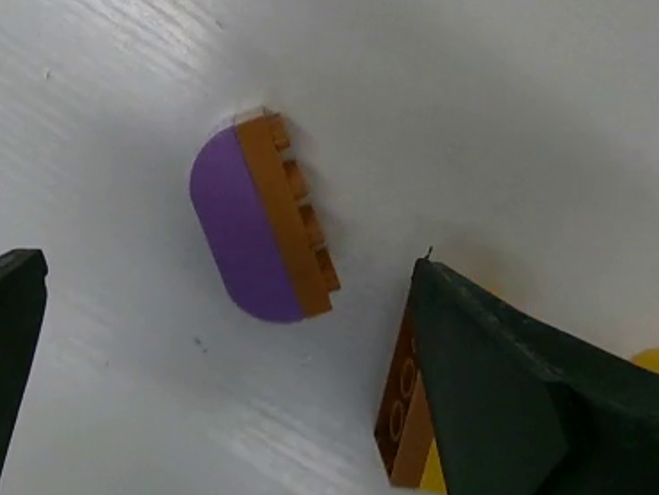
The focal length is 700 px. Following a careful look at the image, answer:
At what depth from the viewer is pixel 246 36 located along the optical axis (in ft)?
0.725

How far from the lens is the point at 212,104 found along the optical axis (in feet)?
0.740

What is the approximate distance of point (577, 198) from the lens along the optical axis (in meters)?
0.249

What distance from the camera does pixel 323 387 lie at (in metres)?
0.258

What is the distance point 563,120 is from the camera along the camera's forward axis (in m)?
0.241

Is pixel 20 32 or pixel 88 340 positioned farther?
pixel 88 340

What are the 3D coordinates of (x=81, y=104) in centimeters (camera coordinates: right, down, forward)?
(-8.2, -4.7, 22.1)

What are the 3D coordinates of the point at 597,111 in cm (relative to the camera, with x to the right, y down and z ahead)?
(8.9, -4.6, 24.1)

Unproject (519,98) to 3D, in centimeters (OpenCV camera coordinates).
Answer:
(6.2, -5.0, 23.7)

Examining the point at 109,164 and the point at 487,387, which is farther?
the point at 109,164

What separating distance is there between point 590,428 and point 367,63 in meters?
0.172

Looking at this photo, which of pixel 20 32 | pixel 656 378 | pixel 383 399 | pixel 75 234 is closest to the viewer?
pixel 656 378

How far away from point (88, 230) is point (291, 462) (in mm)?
113

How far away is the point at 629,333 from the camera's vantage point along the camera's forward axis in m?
0.265

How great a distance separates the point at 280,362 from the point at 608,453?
7.43 inches

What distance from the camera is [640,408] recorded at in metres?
0.075

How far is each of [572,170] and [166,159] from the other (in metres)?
0.138

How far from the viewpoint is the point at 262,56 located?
0.223m

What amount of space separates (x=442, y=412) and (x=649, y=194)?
160 mm

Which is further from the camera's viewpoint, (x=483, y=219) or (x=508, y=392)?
(x=483, y=219)

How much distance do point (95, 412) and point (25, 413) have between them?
0.083 ft

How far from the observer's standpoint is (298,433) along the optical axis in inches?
10.32

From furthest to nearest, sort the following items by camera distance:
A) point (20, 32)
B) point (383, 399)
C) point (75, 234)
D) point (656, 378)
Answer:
point (383, 399), point (75, 234), point (20, 32), point (656, 378)
